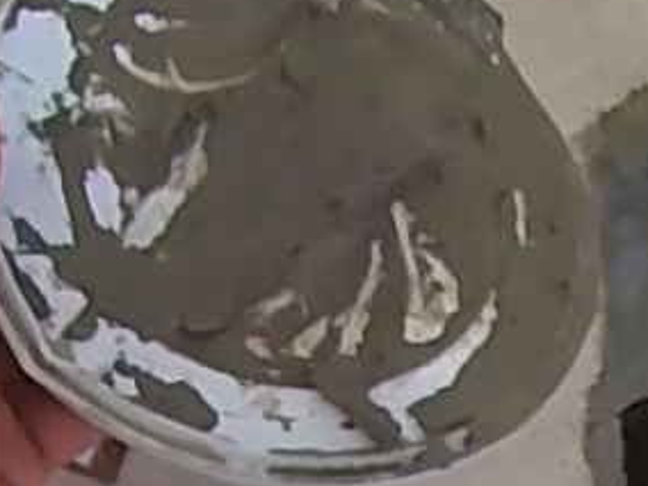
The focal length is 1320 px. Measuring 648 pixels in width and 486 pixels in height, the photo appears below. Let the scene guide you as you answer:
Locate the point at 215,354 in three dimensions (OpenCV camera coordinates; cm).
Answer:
(-2.5, 2.6, 30.6)

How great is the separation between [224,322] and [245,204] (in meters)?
0.03

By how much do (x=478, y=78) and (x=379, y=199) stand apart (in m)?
0.06

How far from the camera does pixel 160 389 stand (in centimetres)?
29.6

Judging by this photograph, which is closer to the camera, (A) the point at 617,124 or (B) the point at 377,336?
(B) the point at 377,336

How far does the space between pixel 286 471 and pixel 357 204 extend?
75 millimetres

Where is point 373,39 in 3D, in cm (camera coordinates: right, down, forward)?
(1.4, -5.6, 36.5)

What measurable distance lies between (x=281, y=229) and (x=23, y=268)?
0.07 meters

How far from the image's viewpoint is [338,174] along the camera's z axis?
335mm

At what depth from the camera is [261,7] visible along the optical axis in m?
0.36

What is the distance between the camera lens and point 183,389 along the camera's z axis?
0.30 metres

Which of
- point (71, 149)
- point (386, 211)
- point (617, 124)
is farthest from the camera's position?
point (617, 124)

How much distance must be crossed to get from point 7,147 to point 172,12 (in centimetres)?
6.4

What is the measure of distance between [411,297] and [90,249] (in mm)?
83

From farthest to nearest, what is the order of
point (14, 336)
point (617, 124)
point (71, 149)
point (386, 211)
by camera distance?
point (617, 124)
point (386, 211)
point (71, 149)
point (14, 336)

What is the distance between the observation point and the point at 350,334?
0.32m

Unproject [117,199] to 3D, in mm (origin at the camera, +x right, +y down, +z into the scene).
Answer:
(-49, -10, 316)

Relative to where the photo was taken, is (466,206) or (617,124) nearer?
(466,206)

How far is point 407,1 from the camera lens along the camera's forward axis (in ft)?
1.25

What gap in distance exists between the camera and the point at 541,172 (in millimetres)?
367

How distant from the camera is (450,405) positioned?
31.4cm

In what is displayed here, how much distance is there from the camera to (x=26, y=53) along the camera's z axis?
1.027ft

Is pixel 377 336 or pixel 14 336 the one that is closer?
pixel 14 336
